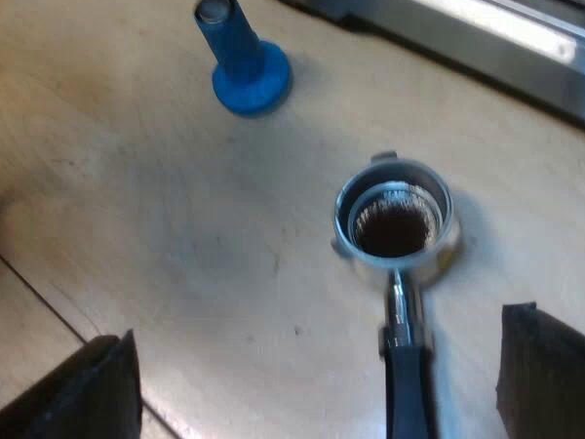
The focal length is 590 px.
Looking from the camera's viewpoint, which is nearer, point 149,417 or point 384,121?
point 149,417

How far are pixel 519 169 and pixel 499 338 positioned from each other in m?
0.09

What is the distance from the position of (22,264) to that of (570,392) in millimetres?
364

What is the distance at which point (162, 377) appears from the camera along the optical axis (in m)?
0.33

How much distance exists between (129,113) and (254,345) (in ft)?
0.61

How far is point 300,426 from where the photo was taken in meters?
0.30

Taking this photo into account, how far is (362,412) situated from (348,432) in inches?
0.47

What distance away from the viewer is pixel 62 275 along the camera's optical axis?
37.1 cm

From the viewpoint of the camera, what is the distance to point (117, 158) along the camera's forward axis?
39.5 centimetres

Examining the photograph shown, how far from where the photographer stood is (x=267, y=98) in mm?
370

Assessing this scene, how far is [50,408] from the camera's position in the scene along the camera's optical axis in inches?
3.09

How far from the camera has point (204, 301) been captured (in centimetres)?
34.2

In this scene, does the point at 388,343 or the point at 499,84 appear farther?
the point at 499,84

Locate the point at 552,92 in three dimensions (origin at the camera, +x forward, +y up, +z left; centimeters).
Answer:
(30.3, 6.4, -13.2)

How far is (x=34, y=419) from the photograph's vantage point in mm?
76

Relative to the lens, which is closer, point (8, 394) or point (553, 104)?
point (553, 104)

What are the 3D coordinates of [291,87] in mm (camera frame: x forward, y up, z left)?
(382, 84, 1)

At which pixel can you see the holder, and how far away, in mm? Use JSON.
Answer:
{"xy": [398, 241], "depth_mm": 303}
